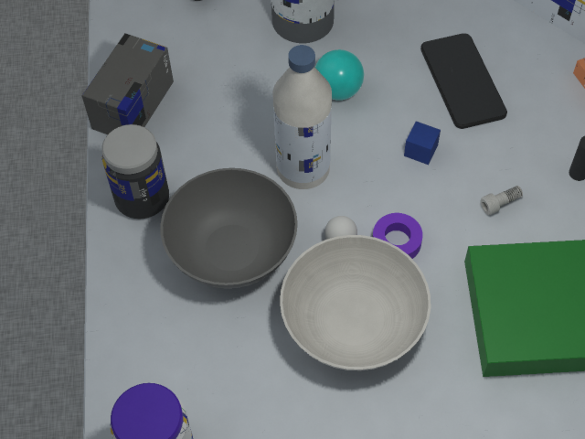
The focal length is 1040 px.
**How far into the scene is the box at (128,85), counting from the camera (m)?**
1.33 m

**depth of the ball at (341,73)
[m]**
1.35 m

**The point at (513,347) vs the point at (335,112), which is nearer the lens?**
the point at (513,347)

**How far off is the point at (279,24) from whoever took this picture (m)?**
1.44 m

**Guess how far the point at (245,326) is from the lens. [m]**
1.23 m

**Can you tell how far the point at (136,139) is from the camera (m)?**
1.23 m

